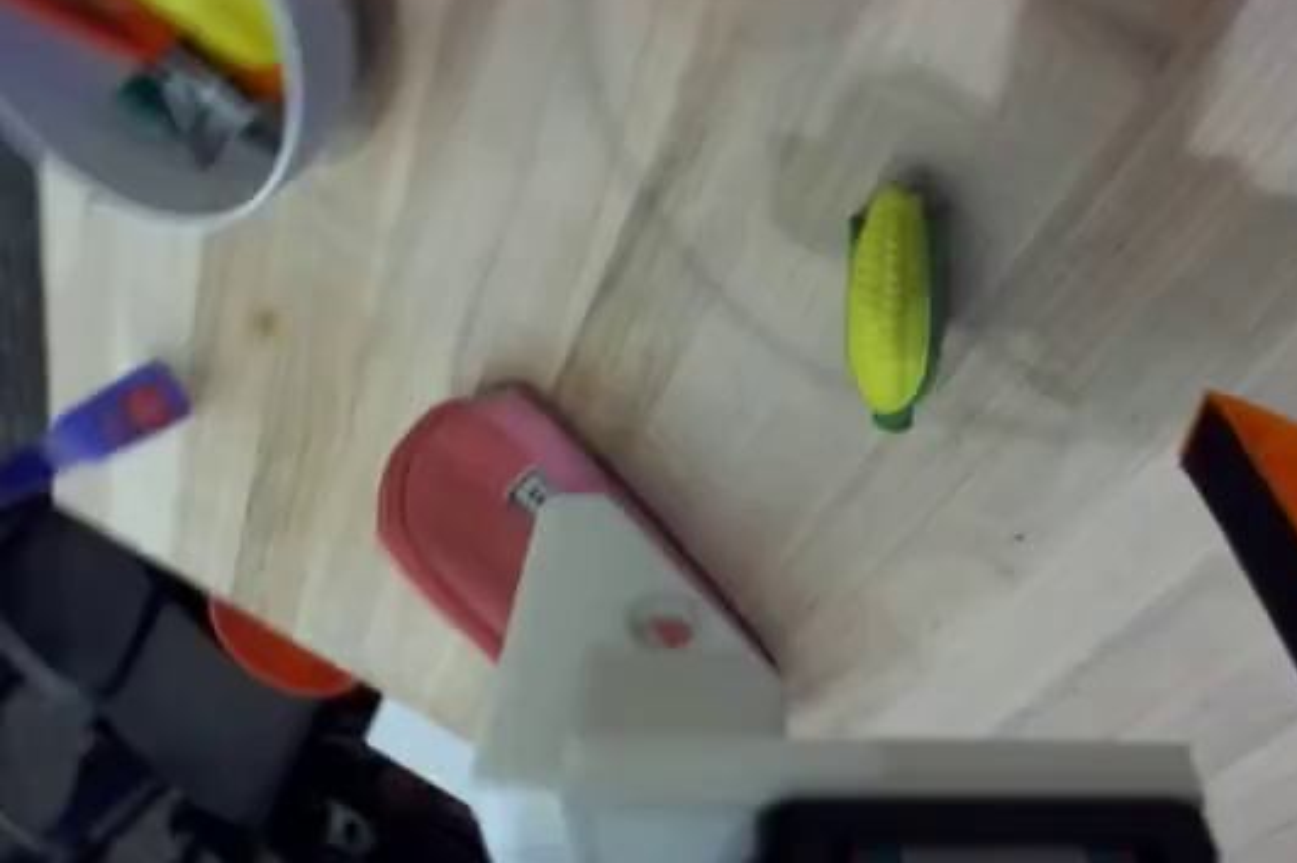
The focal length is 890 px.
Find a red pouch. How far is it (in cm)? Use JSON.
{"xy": [464, 496], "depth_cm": 39.6}
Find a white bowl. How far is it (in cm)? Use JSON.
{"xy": [169, 84], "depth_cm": 37.8}
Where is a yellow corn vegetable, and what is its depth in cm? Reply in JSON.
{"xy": [888, 303], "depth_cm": 31.2}
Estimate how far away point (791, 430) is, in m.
0.388
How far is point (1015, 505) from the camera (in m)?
0.372
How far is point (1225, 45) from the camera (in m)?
0.281
